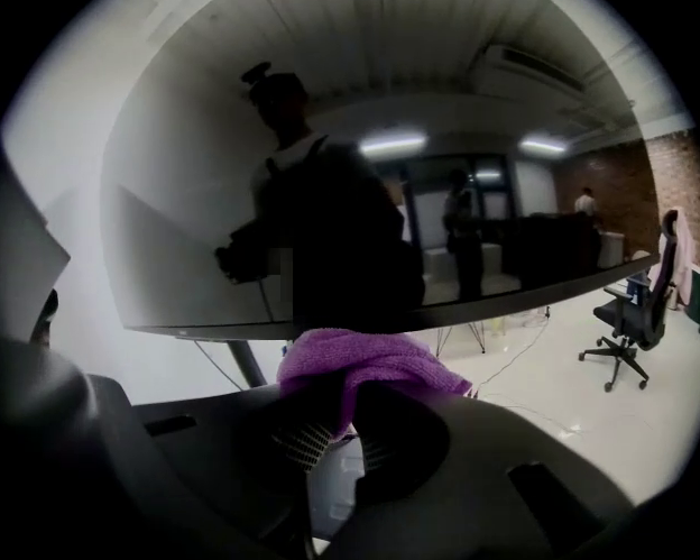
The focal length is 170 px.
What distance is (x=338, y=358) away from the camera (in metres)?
0.095

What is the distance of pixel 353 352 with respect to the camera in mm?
97

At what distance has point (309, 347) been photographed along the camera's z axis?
98 millimetres

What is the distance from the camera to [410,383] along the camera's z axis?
0.288 feet

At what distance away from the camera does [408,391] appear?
0.248 feet

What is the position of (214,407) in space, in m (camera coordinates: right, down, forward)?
(-0.053, 0.050, 0.046)

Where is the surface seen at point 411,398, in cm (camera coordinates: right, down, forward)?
(2.8, 5.4, 6.6)

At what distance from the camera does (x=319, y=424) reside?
0.076 meters

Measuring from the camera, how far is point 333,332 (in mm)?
107

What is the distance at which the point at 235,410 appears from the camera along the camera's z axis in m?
0.048

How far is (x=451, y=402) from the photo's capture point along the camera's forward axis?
0.061 m
